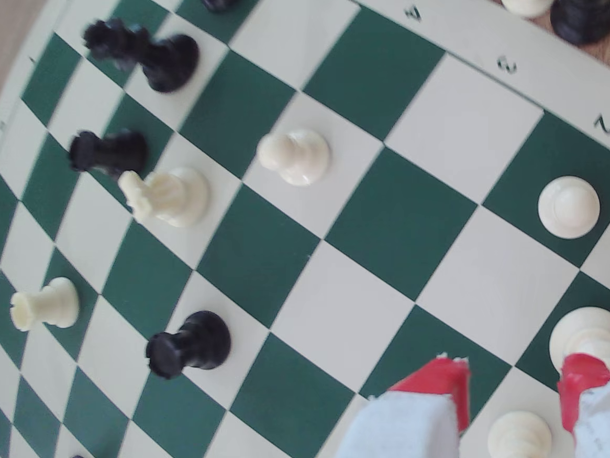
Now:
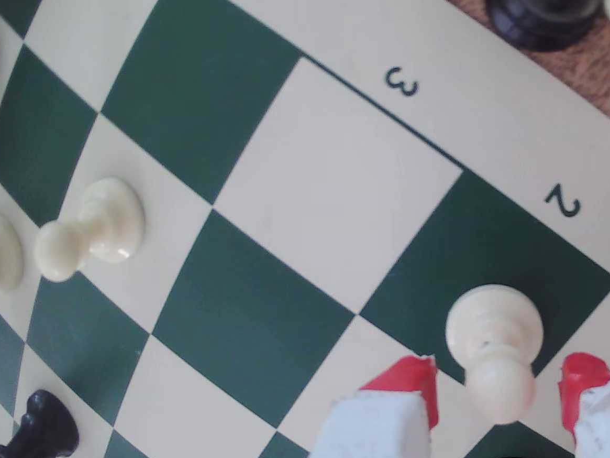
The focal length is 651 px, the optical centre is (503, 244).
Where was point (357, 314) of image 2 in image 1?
[480, 204]
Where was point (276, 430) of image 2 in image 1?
[414, 303]
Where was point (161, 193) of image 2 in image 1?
[346, 138]
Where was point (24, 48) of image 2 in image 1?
[230, 51]
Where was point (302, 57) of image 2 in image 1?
[446, 54]
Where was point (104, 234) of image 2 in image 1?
[304, 158]
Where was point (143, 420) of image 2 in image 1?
[304, 316]
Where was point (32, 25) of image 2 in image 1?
[237, 37]
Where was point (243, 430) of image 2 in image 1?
[391, 308]
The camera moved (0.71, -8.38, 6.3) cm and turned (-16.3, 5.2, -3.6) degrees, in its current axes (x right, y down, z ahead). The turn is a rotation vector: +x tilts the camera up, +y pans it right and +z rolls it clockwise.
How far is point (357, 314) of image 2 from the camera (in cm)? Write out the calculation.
Match in image 1: (480, 204)
Lens distortion: small
Corrected for the turn = (480, 204) rotated by (16.3, -5.2, 3.6) degrees = (426, 5)
Shift in y = 5 - 314 = -309 px
Pixels from centre = 5 - 244 = -239 px
Depth = (focal length × move down - pixels from centre × move ahead) / shift = (651 × (-8.38) - (-239) × 6.3) / (-309) = (-5455.38 - (-1505.7)) / (-309) = -3949.68 / (-309) = 12.8 cm
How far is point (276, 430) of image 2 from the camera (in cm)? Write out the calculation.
Match in image 1: (414, 303)
Lens distortion: too large to triangulate
Depth ≈ 13.5 cm
